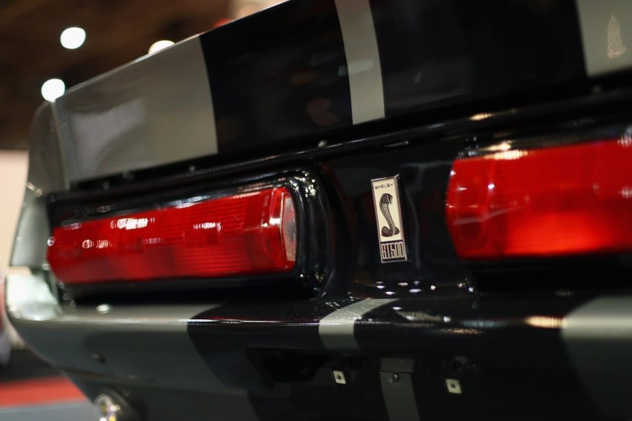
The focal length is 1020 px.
required jaw opening for the shelby gt500 badge - 0.03 metres
longest extent of the shelby gt500 badge - 0.11 metres
distance camera to the shelby gt500 badge - 1.28 metres
direct distance the taillight housing at 181,241–the shelby gt500 badge at 389,219 - 0.32 metres
depth to the taillight housing at 181,241 - 1.43 metres
